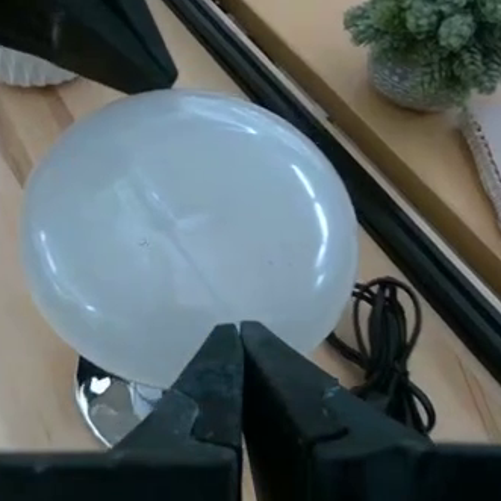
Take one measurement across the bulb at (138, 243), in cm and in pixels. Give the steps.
Real size ≈ 9.7 cm
Endpoints: (26, 271), (345, 193)
Size in the image = sqrt((345 - 26)^2 + (271 - 193)^2) = 328 px
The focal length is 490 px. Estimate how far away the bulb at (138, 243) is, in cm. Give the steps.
Distance = focal length * real size / size in the image = 490 * 9.7 / 328 = 14.5 cm
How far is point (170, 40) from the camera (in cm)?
44.4
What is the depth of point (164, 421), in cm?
6.4
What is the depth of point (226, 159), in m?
0.147
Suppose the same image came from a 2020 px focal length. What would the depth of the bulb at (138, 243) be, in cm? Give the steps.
Distance = focal length * real size / size in the image = 2020 * 9.7 / 328 = 59.7 cm
